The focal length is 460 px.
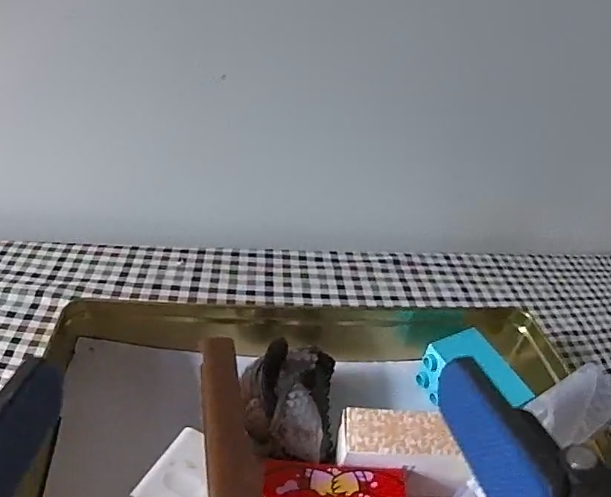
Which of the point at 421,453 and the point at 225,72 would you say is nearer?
the point at 421,453

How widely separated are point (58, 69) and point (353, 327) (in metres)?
0.272

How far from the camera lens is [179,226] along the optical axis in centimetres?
35.8

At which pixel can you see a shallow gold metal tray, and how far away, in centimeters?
[298, 317], 24.9 centimeters

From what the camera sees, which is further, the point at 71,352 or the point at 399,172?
the point at 399,172

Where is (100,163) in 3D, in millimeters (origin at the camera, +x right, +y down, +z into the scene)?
(-156, -65, 320)

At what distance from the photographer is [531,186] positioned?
0.398 meters

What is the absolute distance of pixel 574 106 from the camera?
0.362 m

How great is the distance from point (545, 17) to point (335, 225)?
264 mm

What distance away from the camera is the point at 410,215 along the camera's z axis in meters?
0.390

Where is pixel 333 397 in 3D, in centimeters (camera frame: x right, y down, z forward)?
(1.7, 8.4, 24.8)

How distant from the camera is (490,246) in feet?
1.386

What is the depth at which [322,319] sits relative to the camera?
252mm

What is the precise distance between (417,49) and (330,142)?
101mm

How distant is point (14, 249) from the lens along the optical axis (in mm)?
319

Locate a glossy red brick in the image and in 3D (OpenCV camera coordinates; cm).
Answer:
[333, 496], at (1.4, 10.1, 16.6)

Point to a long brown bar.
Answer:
[224, 438]

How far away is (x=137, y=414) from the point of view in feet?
0.697

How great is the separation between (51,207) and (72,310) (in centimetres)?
15.3

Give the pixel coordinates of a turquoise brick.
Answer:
[485,358]

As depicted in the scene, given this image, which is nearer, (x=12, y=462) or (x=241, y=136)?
(x=12, y=462)

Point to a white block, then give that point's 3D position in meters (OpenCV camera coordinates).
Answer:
(175, 483), at (-0.052, 0.099, 0.167)
